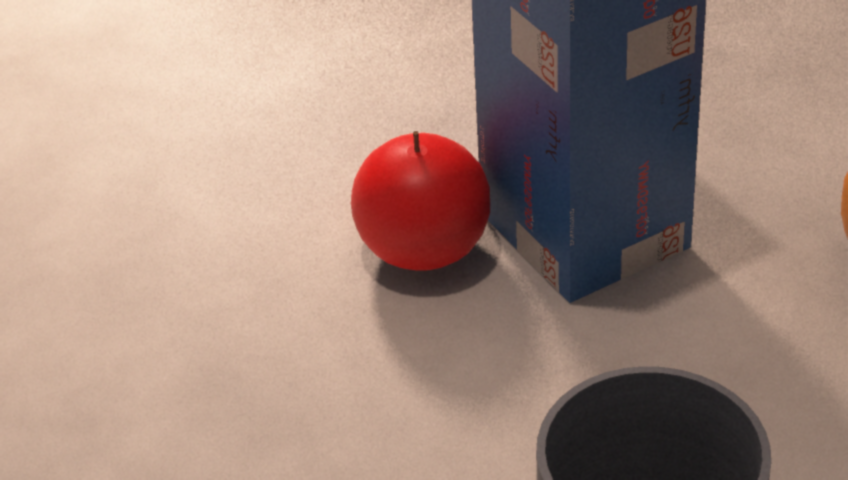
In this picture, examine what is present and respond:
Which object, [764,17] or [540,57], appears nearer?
[540,57]

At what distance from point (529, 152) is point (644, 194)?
54mm

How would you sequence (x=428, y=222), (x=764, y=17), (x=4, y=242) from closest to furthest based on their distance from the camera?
(x=428, y=222)
(x=4, y=242)
(x=764, y=17)

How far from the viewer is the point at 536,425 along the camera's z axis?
71.5 centimetres

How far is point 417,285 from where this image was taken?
0.78 m

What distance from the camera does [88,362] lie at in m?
0.76

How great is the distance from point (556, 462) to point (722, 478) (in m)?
0.06

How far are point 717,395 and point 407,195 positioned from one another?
19.5 cm

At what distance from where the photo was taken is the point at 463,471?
0.70 metres

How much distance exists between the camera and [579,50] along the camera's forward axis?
2.234 feet

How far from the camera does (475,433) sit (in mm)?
713

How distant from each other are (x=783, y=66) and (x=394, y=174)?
24.9 centimetres

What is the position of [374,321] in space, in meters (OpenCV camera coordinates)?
(-0.022, 0.036, 0.767)

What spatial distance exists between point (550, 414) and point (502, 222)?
20.7 centimetres

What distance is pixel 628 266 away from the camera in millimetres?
774

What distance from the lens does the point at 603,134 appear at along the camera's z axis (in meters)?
0.72

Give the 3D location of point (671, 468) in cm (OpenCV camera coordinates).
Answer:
(9.2, 8.5, 64.7)

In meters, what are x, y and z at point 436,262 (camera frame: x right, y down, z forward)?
(0.006, 0.010, 0.768)

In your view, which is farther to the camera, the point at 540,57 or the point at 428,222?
the point at 428,222

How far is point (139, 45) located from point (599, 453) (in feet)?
1.36

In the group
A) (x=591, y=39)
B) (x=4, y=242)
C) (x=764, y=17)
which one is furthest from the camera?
(x=764, y=17)

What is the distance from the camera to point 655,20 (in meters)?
0.69
